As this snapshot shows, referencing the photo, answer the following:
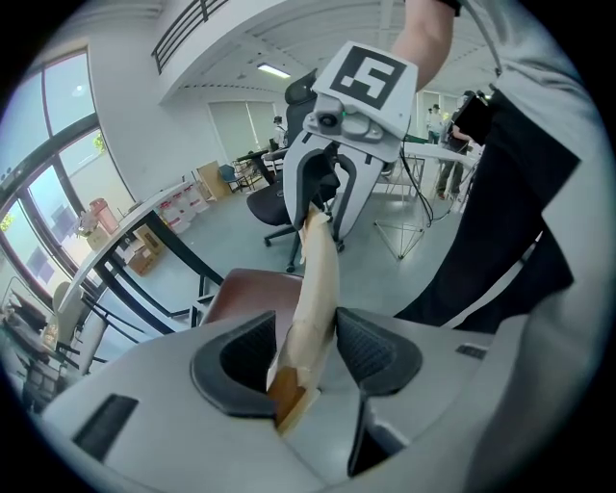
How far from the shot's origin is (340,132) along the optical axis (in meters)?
0.12

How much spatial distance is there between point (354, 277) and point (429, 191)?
1792 millimetres

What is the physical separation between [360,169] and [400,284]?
88.2 cm

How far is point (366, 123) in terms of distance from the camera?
10.7 cm

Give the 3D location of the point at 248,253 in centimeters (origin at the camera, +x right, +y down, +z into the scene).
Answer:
(-50.6, 9.3, 124.4)

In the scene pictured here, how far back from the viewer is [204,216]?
85.41 inches

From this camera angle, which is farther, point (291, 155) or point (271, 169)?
point (271, 169)

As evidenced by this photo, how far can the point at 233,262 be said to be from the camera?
1.20 meters

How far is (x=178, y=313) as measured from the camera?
848 millimetres

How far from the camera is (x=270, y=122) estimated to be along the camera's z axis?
456.4 centimetres

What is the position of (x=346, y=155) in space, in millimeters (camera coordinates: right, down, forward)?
(42, -91, 134)

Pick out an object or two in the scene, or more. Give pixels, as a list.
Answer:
- banana (317, 290)

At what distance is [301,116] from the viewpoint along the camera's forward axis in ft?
2.78

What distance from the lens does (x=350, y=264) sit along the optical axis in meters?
0.95

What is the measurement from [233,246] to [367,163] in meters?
1.48

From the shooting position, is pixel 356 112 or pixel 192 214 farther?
pixel 192 214

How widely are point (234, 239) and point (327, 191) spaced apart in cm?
111.5

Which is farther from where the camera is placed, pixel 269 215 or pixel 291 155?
pixel 269 215
